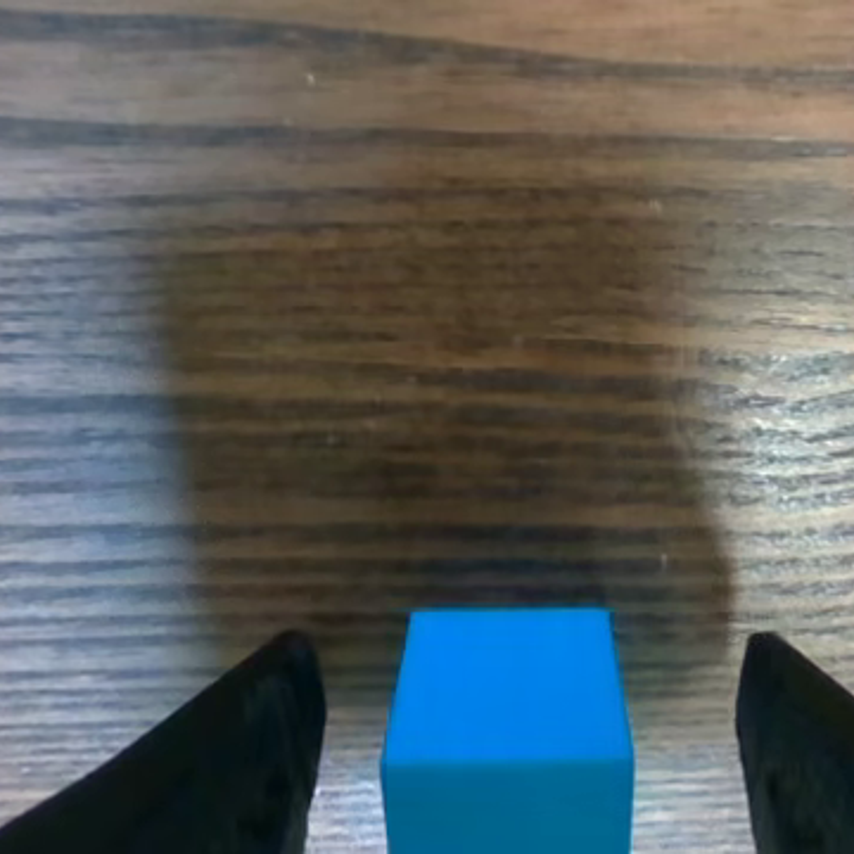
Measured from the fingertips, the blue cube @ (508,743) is 0.8 in away.
